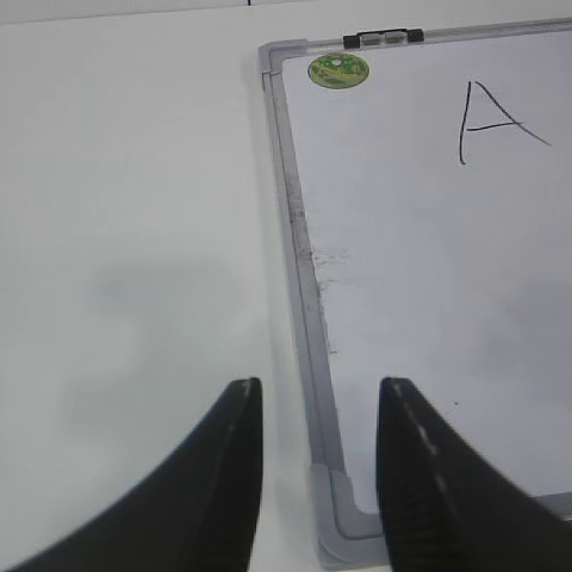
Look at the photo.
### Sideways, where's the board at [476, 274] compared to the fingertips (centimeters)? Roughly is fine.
Right: 10 cm.

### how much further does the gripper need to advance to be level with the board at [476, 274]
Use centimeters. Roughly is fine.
26 cm.

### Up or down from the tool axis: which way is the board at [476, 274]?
Down.

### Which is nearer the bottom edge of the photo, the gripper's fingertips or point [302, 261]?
The gripper's fingertips.

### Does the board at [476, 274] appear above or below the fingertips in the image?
Above.

